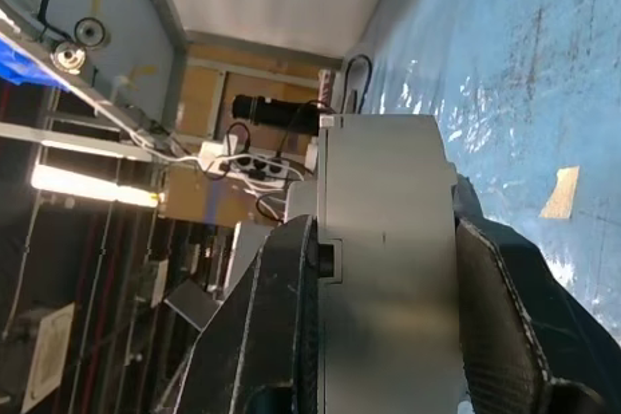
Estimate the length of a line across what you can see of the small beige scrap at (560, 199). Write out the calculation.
Real size ≈ 2.5 cm
Edge pixels: (554, 219), (571, 167)
Size in the image = √((571 - 554)² + (219 - 167)²) = 55 px
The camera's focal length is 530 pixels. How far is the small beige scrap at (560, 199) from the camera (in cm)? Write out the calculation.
Depth = focal length · real size / size in the image = 530 · 2.5 / 55 = 24.1 cm
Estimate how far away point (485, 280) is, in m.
0.077
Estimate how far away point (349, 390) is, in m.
0.093
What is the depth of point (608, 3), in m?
0.228
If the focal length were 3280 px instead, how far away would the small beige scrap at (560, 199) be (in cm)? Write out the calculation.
Depth = focal length · real size / size in the image = 3280 · 2.5 / 55 = 149.1 cm
